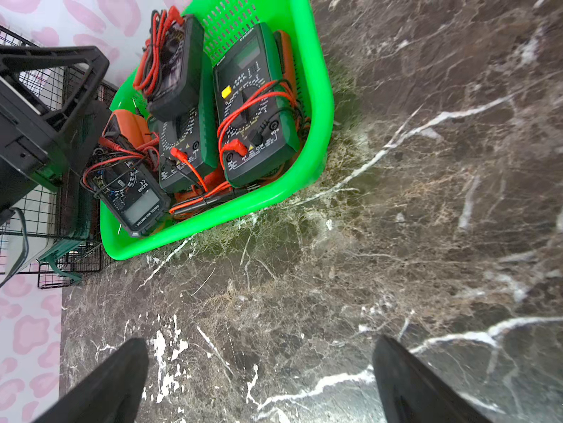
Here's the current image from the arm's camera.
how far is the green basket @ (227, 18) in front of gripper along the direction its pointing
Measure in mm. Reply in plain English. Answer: Close to 315 mm.
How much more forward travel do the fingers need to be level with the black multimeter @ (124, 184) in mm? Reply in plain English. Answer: About 210 mm along the axis.
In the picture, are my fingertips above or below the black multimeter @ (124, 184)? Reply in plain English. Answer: In the picture, the fingertips are below the black multimeter @ (124, 184).
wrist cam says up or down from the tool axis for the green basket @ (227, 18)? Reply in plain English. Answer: Shift up.
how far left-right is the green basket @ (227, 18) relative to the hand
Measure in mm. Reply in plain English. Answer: That's 43 mm to the left.
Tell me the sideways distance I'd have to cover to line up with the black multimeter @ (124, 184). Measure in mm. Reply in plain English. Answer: From here, 164 mm to the left.
